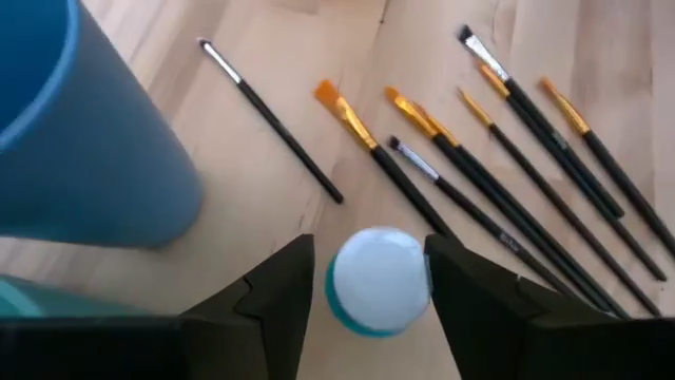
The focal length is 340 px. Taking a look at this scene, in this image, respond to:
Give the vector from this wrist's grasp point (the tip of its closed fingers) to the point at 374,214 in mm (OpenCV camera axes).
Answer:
(10, -6, 86)

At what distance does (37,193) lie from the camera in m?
0.093

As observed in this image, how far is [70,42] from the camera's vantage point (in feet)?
0.282

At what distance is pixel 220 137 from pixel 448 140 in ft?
0.461

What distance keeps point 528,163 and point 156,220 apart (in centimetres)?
20.4

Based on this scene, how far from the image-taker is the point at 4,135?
0.256 ft

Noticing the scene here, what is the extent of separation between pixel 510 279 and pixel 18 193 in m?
0.123

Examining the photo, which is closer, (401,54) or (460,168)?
(460,168)

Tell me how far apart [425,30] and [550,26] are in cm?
8.8

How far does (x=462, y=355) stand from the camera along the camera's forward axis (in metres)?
0.082

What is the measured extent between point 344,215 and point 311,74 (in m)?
0.100

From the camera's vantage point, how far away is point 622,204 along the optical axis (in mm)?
196

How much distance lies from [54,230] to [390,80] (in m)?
0.192

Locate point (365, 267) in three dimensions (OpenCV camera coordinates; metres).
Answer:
(0.006, 0.019, 0.088)

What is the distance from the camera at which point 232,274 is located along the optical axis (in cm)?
18.6

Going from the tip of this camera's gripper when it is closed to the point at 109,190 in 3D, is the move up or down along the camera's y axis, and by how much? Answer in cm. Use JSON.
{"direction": "up", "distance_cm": 2.0}

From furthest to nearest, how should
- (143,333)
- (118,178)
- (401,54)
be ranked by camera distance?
(401,54) → (118,178) → (143,333)

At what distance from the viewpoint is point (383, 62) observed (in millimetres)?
230

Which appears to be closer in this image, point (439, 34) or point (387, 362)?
point (387, 362)

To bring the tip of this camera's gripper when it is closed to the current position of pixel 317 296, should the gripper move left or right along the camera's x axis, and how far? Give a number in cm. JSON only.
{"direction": "left", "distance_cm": 2.2}

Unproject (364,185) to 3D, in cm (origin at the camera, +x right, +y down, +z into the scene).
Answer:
(1.4, -0.4, 20.2)

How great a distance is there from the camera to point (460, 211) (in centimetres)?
19.6

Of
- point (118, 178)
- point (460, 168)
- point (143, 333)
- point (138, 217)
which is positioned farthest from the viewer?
point (460, 168)

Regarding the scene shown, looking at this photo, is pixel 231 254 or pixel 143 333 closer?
pixel 143 333

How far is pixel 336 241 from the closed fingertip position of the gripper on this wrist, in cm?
8.3

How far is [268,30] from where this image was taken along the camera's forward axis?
241mm

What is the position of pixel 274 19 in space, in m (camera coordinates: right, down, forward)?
(-0.047, -0.124, 0.244)
